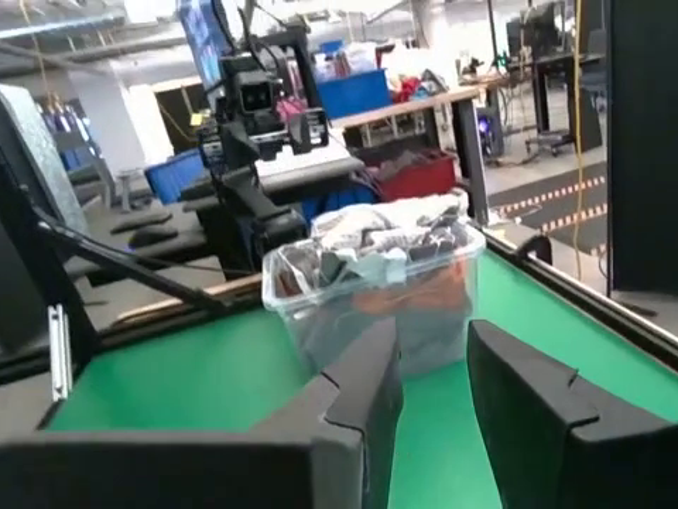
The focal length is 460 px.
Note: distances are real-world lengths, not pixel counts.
The distance of point (291, 318) from point (397, 79) is about 8 ft.
The picture puts point (397, 79) at a depth of 9 ft.
From the viewpoint of this photo, point (469, 132) is 9 ft away.
Along the camera's viewing axis, point (637, 275) is 7 ft out.
Between point (538, 23) and point (427, 185), the lens is nearest to point (427, 185).
Seen from the camera, point (615, 140) lies further off than point (291, 318) by about 5 ft.
